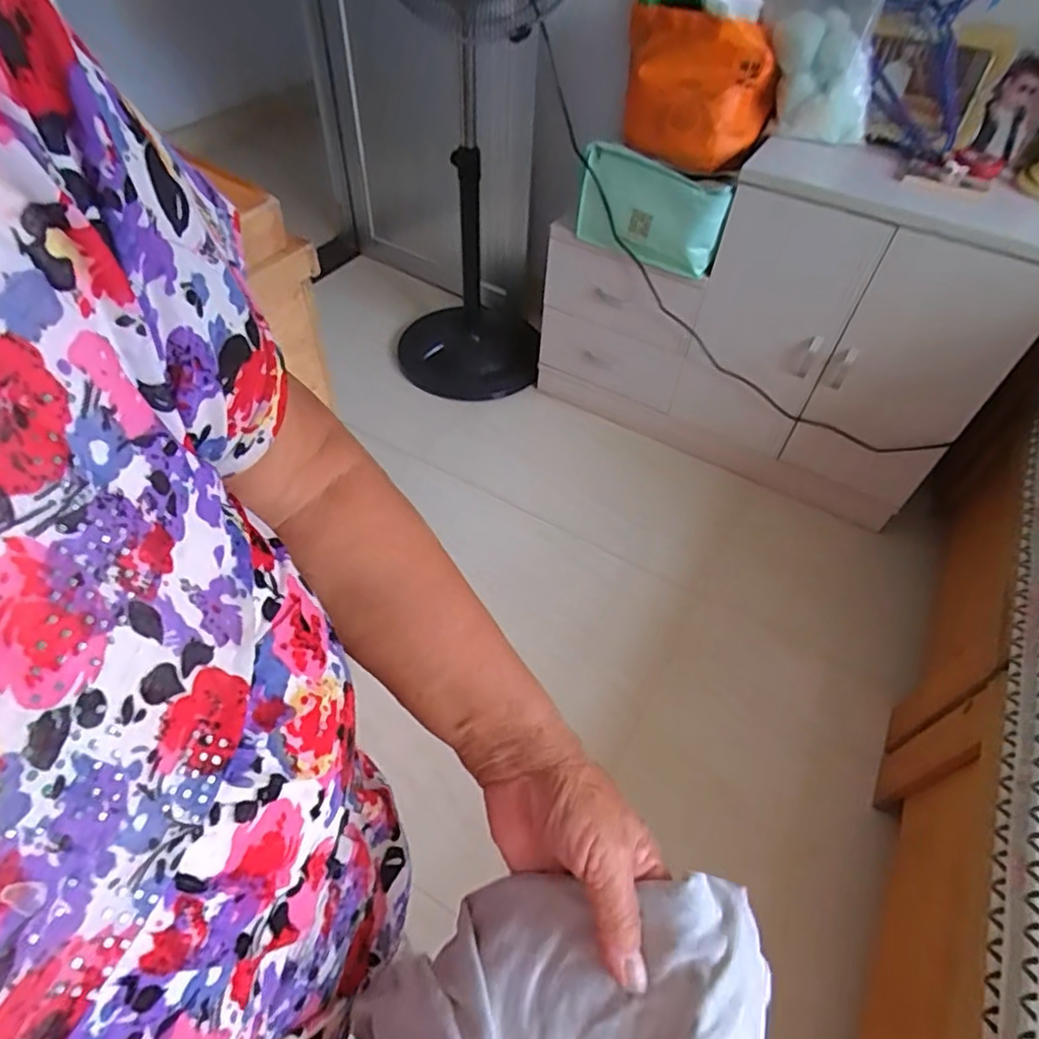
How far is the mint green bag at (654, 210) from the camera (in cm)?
130.5
